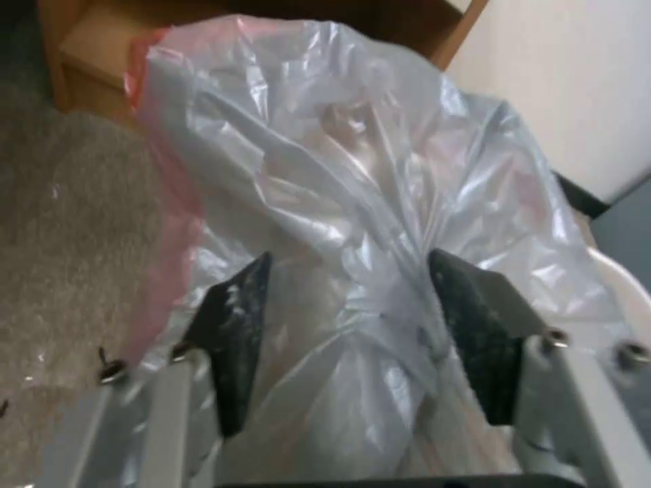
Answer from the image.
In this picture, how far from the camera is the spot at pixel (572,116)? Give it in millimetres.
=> 769 millimetres
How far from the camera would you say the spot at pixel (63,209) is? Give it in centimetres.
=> 37.5 centimetres
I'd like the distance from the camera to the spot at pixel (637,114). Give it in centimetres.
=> 75.7 centimetres
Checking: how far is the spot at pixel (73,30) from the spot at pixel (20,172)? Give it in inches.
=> 5.3 inches
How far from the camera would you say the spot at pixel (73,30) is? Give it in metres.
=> 0.369 metres
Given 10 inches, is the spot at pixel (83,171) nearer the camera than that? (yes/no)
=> no
